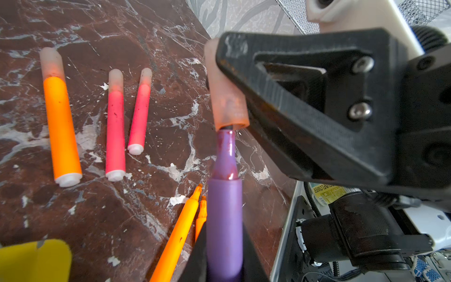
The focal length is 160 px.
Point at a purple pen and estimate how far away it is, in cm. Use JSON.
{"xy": [224, 196], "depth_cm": 6.1}
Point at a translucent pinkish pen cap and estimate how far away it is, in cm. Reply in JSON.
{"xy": [52, 68], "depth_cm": 15.3}
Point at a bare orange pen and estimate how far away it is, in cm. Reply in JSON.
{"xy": [163, 271], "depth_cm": 13.4}
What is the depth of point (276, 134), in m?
0.088
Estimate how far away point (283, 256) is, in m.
0.248
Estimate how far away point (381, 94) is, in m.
0.064
